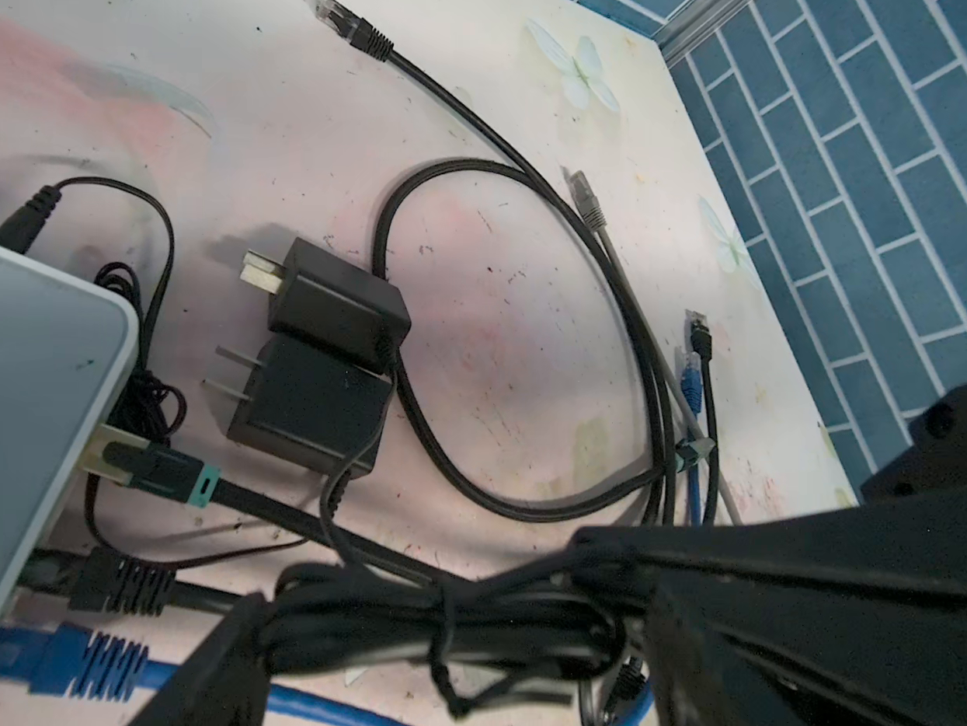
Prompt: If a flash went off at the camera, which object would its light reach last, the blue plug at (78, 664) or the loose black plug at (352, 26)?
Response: the loose black plug

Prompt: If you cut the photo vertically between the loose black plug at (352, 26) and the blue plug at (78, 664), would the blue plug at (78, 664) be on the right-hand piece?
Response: no

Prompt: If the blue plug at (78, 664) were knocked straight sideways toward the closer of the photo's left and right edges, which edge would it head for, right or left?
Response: left

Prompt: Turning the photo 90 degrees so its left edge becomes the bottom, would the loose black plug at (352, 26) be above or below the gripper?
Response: below

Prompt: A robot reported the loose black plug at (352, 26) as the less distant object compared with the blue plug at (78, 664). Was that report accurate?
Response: no

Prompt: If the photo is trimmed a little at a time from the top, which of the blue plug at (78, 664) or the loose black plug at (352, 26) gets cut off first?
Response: the loose black plug

